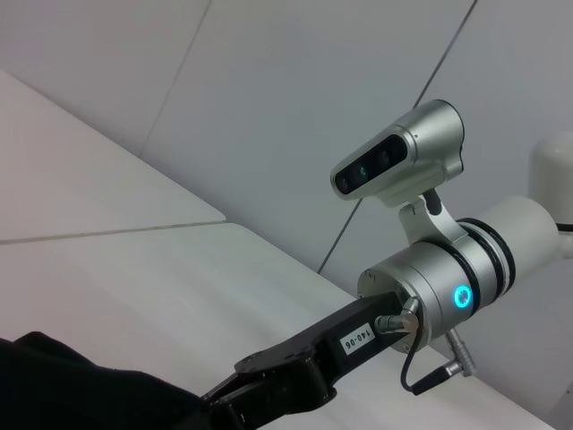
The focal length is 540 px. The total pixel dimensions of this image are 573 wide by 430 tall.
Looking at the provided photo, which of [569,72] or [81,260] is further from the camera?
[569,72]

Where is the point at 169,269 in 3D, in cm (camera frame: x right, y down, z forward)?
(-11.8, 5.4, 58.2)

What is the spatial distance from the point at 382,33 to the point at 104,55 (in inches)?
19.18

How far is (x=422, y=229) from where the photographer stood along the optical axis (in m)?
0.401

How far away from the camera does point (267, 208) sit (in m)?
0.901

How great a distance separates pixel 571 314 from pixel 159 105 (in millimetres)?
719

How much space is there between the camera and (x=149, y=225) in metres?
0.673

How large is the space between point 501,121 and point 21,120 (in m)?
0.695

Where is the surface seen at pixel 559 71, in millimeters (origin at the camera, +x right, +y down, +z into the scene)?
(384, -203, 760)

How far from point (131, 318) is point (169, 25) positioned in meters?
0.631

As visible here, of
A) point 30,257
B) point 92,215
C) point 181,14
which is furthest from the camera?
point 181,14

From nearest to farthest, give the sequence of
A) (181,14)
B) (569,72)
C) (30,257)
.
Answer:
1. (30,257)
2. (569,72)
3. (181,14)

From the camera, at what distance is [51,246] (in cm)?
49.9

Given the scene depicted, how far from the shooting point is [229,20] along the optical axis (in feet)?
2.944

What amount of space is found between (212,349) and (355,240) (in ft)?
1.423

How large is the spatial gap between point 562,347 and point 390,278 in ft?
1.758

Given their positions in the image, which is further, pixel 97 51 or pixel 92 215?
pixel 97 51

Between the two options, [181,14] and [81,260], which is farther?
[181,14]

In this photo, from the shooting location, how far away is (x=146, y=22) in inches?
37.08

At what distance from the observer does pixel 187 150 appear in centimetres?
93.8

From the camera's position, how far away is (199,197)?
93.7cm

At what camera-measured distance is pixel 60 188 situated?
2.098 feet

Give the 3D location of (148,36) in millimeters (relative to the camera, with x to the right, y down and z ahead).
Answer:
(-227, -313, 943)
